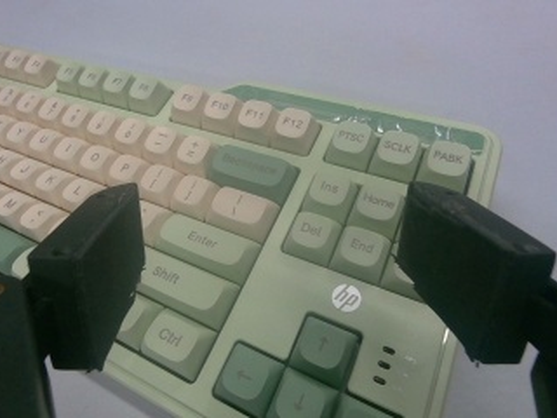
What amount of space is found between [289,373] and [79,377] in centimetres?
9.3

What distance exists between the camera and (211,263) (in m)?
0.143

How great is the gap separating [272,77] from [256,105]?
0.285 feet

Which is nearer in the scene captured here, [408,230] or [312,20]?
[408,230]

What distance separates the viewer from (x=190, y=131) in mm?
184

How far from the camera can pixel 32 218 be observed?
0.160 meters

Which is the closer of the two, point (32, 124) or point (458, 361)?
point (458, 361)

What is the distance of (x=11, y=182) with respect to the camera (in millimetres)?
178

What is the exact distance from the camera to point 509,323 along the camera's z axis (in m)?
0.077

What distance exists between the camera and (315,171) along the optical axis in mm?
163

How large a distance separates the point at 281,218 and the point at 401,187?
0.160 feet

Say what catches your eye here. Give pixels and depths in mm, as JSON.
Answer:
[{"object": "keyboard", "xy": [347, 295], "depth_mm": 136}]

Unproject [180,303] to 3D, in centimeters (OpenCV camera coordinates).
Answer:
(-3.5, 3.4, 13.4)

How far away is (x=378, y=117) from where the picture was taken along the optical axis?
175 mm

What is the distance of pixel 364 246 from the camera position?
0.455 ft

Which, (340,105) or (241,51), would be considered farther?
(241,51)

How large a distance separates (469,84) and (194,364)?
215 millimetres

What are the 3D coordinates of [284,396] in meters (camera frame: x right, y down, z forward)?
(0.002, 0.056, 0.114)
